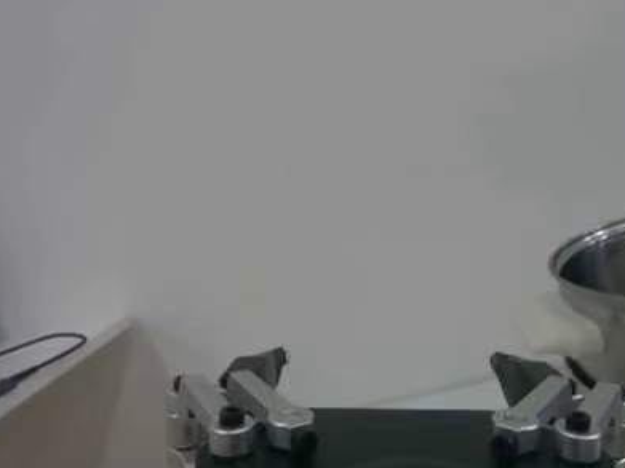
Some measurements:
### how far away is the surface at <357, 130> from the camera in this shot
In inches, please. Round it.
Roughly 26 in.

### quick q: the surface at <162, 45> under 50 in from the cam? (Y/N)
Y.

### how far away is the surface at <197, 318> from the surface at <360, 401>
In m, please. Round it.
Roughly 0.25 m.

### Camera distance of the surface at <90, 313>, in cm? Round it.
Roughly 77 cm.

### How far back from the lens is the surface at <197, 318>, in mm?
Roughly 743 mm.

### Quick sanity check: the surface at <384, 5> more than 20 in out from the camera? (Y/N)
Y.

